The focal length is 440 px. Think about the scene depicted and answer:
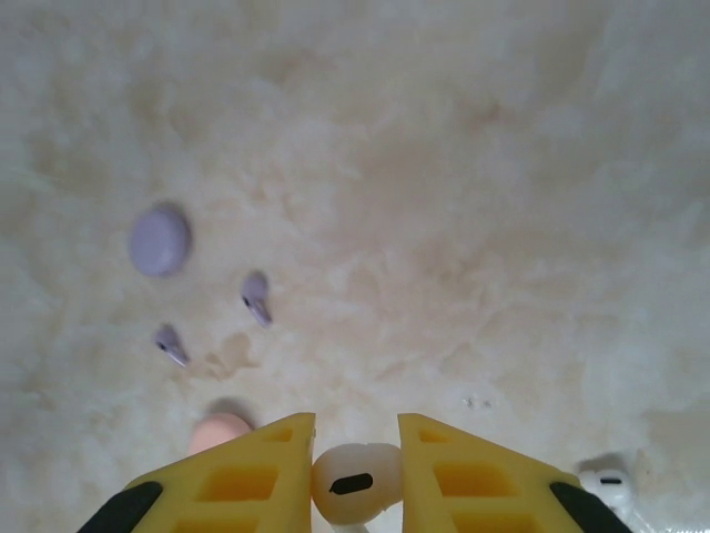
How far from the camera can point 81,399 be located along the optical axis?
0.353 meters

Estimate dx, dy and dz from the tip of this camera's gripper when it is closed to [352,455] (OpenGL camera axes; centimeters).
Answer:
(-0.1, -0.2, 0.6)

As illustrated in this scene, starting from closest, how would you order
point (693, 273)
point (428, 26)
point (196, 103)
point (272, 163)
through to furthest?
1. point (693, 273)
2. point (428, 26)
3. point (272, 163)
4. point (196, 103)

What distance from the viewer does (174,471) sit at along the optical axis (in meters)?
0.068

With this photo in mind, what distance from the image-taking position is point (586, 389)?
20.5 centimetres

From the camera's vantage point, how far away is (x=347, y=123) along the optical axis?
26.9cm

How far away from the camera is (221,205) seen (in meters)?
0.306

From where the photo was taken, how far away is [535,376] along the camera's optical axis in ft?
0.704

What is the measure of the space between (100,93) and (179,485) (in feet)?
1.335

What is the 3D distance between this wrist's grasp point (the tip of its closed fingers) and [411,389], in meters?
0.153

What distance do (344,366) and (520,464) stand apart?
0.637 feet

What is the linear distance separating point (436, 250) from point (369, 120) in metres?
0.090

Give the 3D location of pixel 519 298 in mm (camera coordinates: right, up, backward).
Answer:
(83, -14, -220)

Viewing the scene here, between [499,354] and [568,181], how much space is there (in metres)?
0.093

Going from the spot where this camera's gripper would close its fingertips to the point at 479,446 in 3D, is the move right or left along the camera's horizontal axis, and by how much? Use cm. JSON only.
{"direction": "right", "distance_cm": 2.1}

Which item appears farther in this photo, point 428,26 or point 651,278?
point 428,26

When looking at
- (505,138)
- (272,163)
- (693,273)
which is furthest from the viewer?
(272,163)

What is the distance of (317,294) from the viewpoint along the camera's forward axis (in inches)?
10.59

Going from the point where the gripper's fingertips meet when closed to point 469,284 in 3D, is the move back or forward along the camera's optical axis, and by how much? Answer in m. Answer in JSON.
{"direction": "forward", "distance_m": 0.138}

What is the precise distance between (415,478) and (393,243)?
0.629ft

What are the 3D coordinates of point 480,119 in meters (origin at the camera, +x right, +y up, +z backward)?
(0.068, 0.082, -0.235)

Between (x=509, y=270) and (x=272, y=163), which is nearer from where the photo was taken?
(x=509, y=270)

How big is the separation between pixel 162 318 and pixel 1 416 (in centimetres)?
22.0

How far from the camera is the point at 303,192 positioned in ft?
0.914

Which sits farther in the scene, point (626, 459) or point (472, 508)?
point (626, 459)

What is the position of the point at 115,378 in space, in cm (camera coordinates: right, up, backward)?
(-18.7, -8.3, -33.8)

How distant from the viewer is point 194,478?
0.216ft
